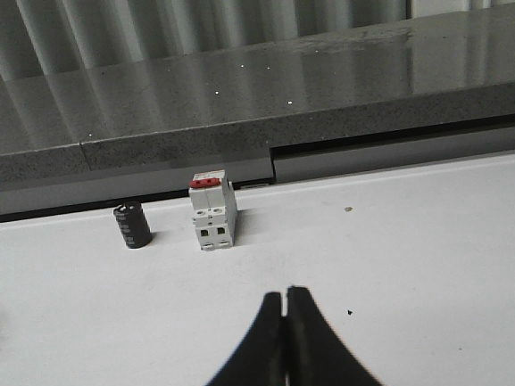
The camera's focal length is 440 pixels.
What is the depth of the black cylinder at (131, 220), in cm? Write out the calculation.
True size ≈ 5.2 cm
Opposite edges: (125, 203), (142, 246)
Size in the image = √((142 - 125)² + (246 - 203)²) = 46 px
Depth = focal length × true size / size in the image = 440 × 5.2 / 46 = 49.7 cm
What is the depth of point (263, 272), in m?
0.427
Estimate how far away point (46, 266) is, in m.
0.497
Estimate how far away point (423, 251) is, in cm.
41.6
